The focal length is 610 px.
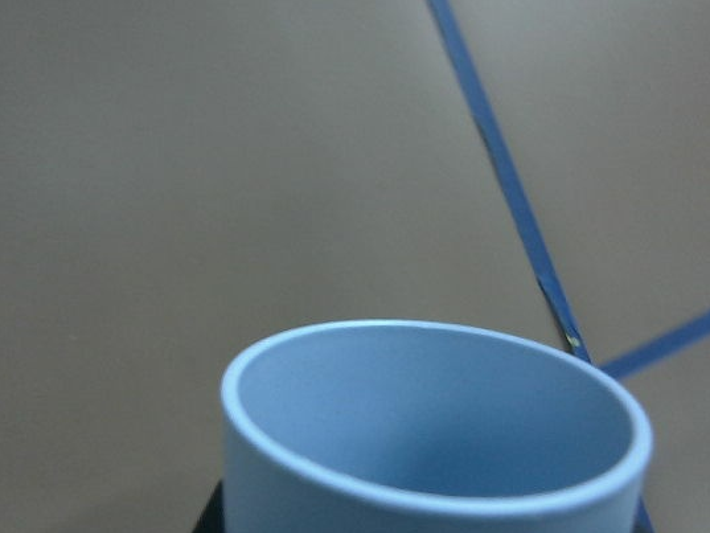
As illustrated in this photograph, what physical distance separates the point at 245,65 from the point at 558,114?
138mm

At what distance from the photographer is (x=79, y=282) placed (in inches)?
8.44

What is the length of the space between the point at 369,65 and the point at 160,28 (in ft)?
0.266

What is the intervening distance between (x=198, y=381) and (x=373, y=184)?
0.332ft

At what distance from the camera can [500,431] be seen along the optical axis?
0.147 m

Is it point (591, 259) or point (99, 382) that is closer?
point (99, 382)

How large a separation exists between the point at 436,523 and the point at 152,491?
16.0 cm

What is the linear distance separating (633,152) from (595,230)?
0.142 ft

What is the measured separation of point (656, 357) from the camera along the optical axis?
0.280 m

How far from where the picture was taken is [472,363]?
15.3cm

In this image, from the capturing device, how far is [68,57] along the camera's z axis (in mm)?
219

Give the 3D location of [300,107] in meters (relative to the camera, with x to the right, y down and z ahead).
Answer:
(-0.021, -0.062, 0.241)

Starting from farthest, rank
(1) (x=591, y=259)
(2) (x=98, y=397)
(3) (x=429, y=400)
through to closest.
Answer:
1. (1) (x=591, y=259)
2. (2) (x=98, y=397)
3. (3) (x=429, y=400)

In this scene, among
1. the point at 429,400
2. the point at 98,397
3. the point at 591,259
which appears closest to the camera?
the point at 429,400

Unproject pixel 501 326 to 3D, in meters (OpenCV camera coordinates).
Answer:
(0.062, 0.025, 0.258)

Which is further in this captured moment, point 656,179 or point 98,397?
point 656,179

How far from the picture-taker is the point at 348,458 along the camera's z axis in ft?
0.482

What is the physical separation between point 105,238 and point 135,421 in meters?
0.065

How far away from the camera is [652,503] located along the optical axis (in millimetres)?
273

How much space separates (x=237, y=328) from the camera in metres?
0.228

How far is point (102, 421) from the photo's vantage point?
21.3cm

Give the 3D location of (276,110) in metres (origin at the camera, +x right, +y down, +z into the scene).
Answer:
(-0.030, -0.060, 0.238)

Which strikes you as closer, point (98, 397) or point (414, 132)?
point (98, 397)
